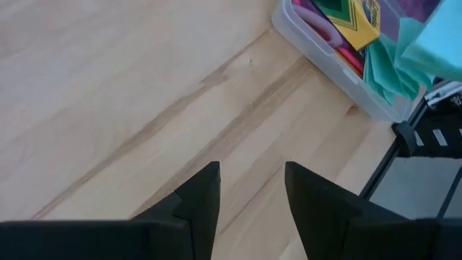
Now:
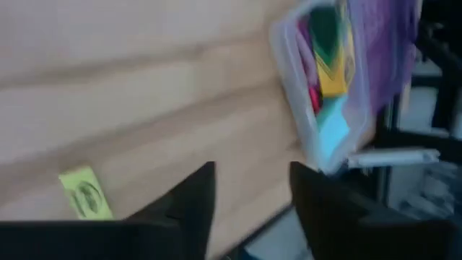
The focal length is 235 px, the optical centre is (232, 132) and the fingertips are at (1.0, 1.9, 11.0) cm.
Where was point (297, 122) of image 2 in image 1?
[343, 89]
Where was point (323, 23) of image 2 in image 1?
out of view
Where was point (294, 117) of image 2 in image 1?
[338, 85]
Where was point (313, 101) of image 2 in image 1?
[350, 60]
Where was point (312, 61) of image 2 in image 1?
[328, 24]
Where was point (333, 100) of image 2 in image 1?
[368, 47]
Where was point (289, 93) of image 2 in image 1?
[320, 66]
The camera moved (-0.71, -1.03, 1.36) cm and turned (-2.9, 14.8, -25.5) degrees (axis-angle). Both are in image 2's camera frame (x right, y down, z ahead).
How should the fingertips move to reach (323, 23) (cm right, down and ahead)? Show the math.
Same point in image 1: out of view, so can't triangulate
Estimated depth: about 24.5 cm
Right of the camera: about 9.6 cm
Down from the camera: about -11.5 cm
From the fingertips = (right, down, depth) - fingertips = (9.6, -11.5, 24.5) - (1.0, 1.9, 11.0) = (8.6, -13.4, 13.5) cm
Would closing now pinch that exact spot? no
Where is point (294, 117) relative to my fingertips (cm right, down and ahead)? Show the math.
Same point in image 1: (338, 85)
Lens distortion: small
Without the rotation = (338, 85) rotated by (2.9, -14.8, 25.5) degrees = (285, 111)
Parallax in x = 285 - 294 = -9 px, too small to triangulate
Estimated depth: about 28.9 cm
Right of the camera = (x - centre x) * depth / focal length = (294 - 232) * 28.9 / 235 = 7.6 cm
Down from the camera = (y - centre y) * depth / focal length = (117 - 132) * 28.9 / 235 = -1.8 cm
From the fingertips = (right, down, depth) - fingertips = (7.6, -1.8, 28.9) - (1.0, 1.9, 11.0) = (6.6, -3.7, 17.9) cm
Would closing now pinch that exact spot? no
